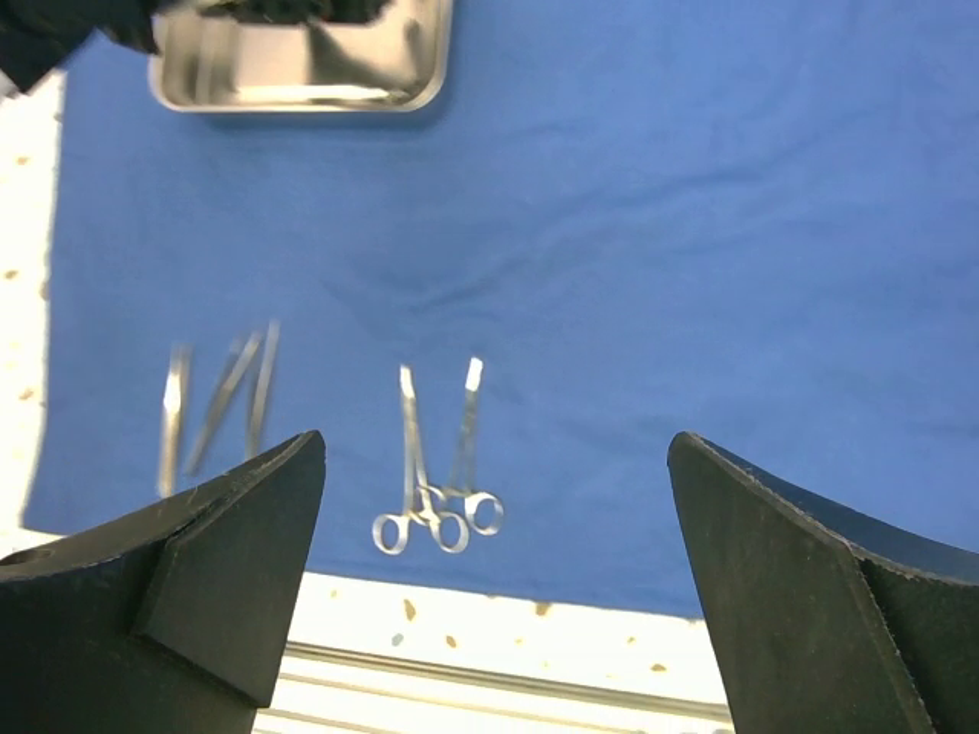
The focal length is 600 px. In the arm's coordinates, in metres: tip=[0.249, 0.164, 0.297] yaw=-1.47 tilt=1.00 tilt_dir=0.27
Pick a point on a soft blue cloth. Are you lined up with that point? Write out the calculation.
Soft blue cloth: at (689, 214)
Where the gripper would land if it went straight down: (599, 442)
Offset right in the image ~ 0.064 m
Offset up in the image ~ 0.156 m
Image right, in the arm's axes = (cos(yaw), sin(yaw)) = (cos(-1.47), sin(-1.47)) = (0.101, -0.995)
Image up, in the arm's axes = (-sin(yaw), cos(yaw)) = (0.995, 0.101)
Move = offset right * image right + offset up * image up = 0.064 * (0.101, -0.995) + 0.156 * (0.995, 0.101) = (0.162, -0.048) m
Target = tip + move = (0.249, 0.164) + (0.162, -0.048) = (0.411, 0.116) m
Distance to move = sqrt(0.162**2 + (-0.048)**2) = 0.169 m
Lined up (within 0.02 m)? 0.169 >= 0.02, so no
